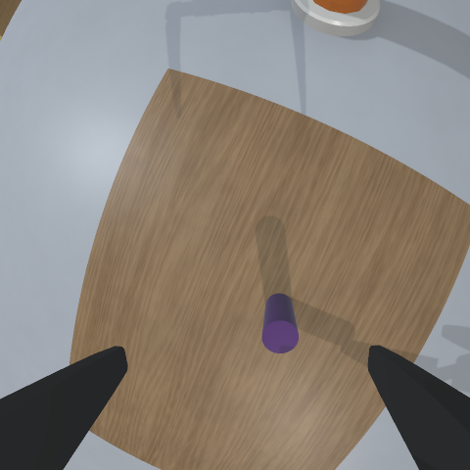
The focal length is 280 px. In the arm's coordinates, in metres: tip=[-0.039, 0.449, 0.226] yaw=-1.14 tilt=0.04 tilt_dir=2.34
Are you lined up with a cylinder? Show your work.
Cylinder: at (279, 324)
Where the gripper would land: (261, 282)
Offset right in the image ≈ 0.015 m
Offset up in the image ≈ -0.013 m
Image right, in the arm's axes = (cos(yaw), sin(yaw)) = (cos(-1.14), sin(-1.14)) = (0.418, -0.909)
Image up, in the arm's axes = (-sin(yaw), cos(yaw)) = (0.909, 0.418)
Move = offset right × image right + offset up × image up = 0.015 × (0.418, -0.909) + (-0.013) × (0.909, 0.418) = (-0.006, -0.019) m
Target = tip + move = (-0.039, 0.449) + (-0.006, -0.019) = (-0.045, 0.430) m
Distance to move = √((-0.006)² + (-0.019)²) = 0.01992 m
Lined up (within 0.02 m)? 0.01992 < 0.02, so yes
